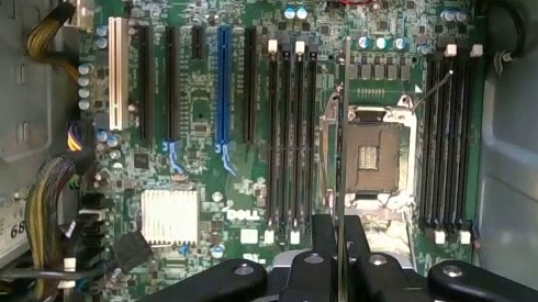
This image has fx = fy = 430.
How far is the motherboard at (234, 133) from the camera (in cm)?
34.4
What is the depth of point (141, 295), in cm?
35.9
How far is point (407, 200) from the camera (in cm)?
35.2
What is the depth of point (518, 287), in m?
0.10
